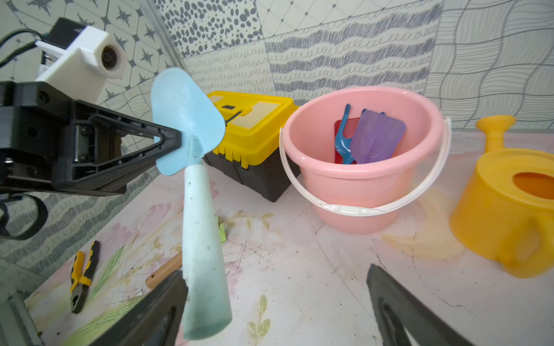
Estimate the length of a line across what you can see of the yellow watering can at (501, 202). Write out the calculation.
Physical size ≈ 20.0 cm
Opposite edges: (501, 115), (501, 263)
Size in the image = 263 − 115 = 148 px
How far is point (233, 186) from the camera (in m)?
0.540
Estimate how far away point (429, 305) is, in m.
0.260
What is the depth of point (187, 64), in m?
0.751
